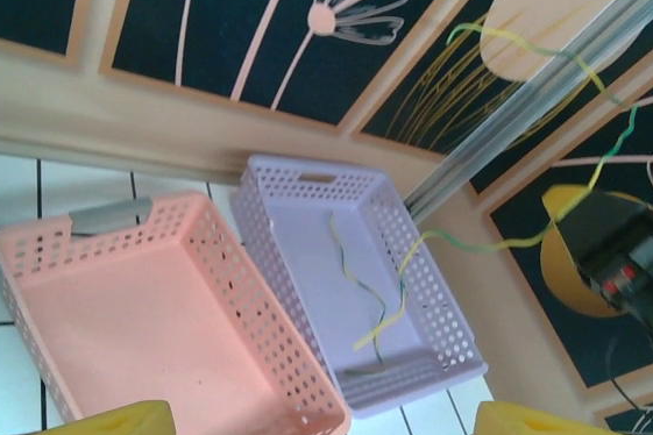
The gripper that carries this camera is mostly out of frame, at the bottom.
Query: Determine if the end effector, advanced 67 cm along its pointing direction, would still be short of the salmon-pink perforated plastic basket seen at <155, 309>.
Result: No
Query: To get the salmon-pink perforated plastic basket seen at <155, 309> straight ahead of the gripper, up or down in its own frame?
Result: Down
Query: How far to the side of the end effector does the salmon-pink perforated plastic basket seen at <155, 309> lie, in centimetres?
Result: 17.4 cm left
